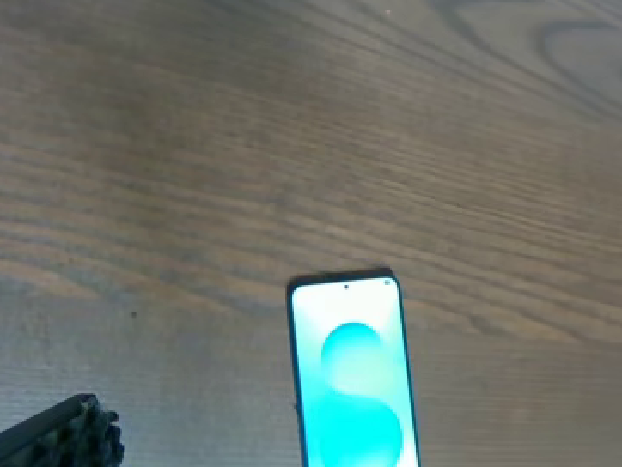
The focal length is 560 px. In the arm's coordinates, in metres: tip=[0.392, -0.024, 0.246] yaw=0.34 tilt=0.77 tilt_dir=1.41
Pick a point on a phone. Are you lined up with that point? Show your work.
Phone: pixel (351, 357)
Spot straight below the gripper: (194, 373)
Offset right in the picture ≈ 0.093 m
Offset up in the picture ≈ 0.010 m
Picture right, in the arm's axes = (cos(yaw), sin(yaw)) = (cos(0.34), sin(0.34)) = (0.943, 0.333)
Picture up, in the arm's axes = (-sin(yaw), cos(yaw)) = (-0.333, 0.943)
Move = offset right × picture right + offset up × picture up = 0.093 × (0.943, 0.333) + 0.010 × (-0.333, 0.943) = (0.084, 0.040) m
Target = tip + move = (0.392, -0.024) + (0.084, 0.040) = (0.476, 0.016) m
Length of the move = √(0.084² + 0.040²) = 0.093 m
Lined up (within 0.02 m)? 0.093 ≥ 0.02, so no
